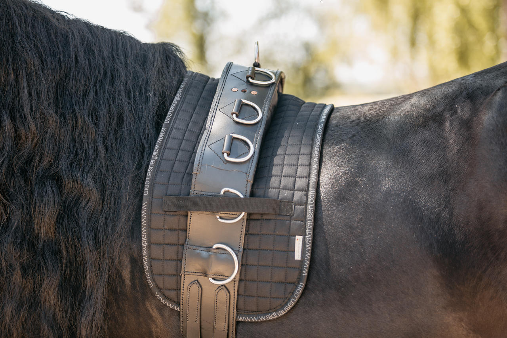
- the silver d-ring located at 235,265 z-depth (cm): 90.9
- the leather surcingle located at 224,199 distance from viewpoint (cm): 91.9
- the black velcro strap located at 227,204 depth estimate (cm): 91.8
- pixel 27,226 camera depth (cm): 92.0
